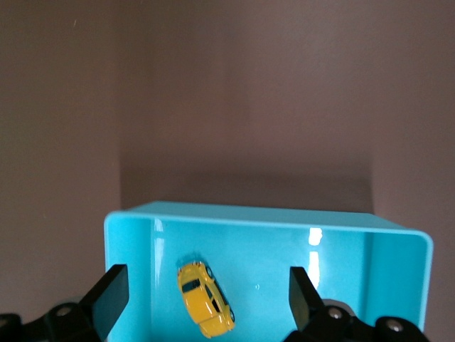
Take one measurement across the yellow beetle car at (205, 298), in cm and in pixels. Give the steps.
Actual span ≈ 4.9 cm
Edges: (187, 308), (220, 291)
Apparent span = √((220 - 187)² + (308 - 291)²) = 37 px
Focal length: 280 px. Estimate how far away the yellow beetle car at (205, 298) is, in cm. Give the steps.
Distance from the camera = focal length · actual span / apparent span = 280 · 4.9 / 37 = 37.1 cm
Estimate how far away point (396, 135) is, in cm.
34.5
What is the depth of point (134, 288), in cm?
34.4
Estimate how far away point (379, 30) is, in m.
0.333
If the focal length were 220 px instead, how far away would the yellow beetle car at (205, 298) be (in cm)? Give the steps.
Distance from the camera = focal length · actual span / apparent span = 220 · 4.9 / 37 = 29.1 cm
